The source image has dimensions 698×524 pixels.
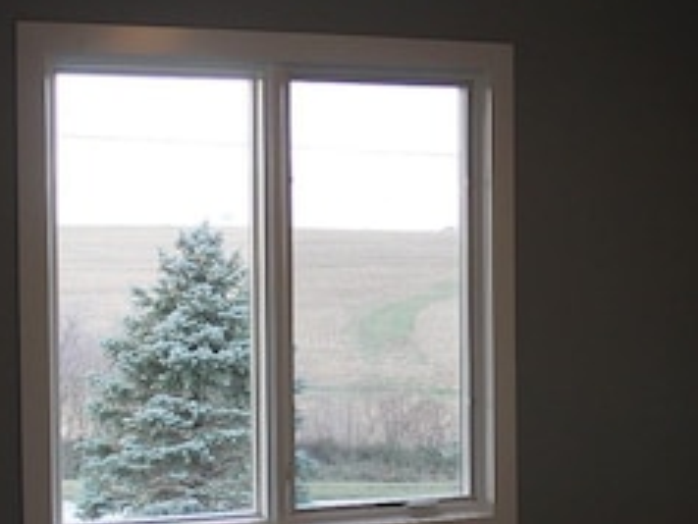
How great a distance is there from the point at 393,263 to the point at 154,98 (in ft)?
3.07

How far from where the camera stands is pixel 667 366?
4952 millimetres

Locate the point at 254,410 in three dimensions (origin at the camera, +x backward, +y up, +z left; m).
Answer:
(-4.61, -0.47, 0.30)

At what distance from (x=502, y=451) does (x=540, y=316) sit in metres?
0.47

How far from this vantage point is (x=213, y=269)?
4.59 meters

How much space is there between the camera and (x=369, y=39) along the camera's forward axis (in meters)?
4.58

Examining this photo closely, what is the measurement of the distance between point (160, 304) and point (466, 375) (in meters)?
1.06

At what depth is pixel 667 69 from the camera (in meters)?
4.95

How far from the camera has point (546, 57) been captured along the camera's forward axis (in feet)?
15.7

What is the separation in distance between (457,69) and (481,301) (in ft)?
2.53

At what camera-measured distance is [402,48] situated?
462 centimetres

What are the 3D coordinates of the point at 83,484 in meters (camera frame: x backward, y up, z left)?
(-4.42, -0.68, 0.80)

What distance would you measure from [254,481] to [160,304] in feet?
2.10

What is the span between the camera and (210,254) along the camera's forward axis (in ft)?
15.0

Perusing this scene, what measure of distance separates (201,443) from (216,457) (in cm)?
7

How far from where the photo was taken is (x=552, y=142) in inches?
189

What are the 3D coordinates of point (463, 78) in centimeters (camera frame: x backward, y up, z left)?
(-478, 61, -38)

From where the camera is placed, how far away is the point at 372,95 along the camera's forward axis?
15.5 feet
